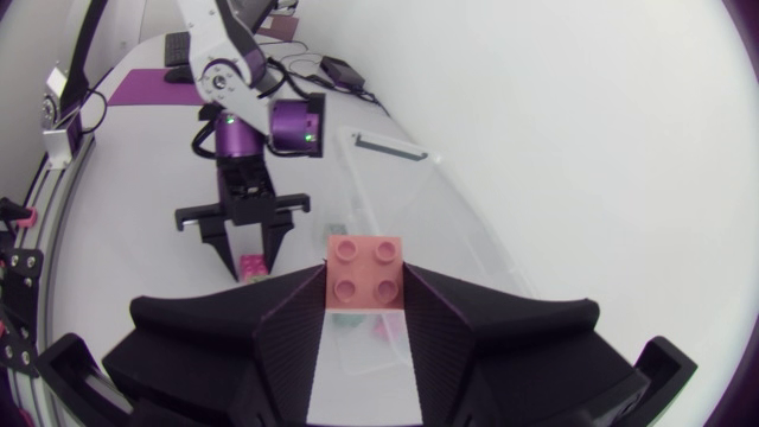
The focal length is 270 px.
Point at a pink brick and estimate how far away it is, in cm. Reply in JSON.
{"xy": [364, 256], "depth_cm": 10.3}
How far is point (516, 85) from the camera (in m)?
0.57
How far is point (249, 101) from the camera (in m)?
0.23
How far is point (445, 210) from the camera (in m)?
0.38
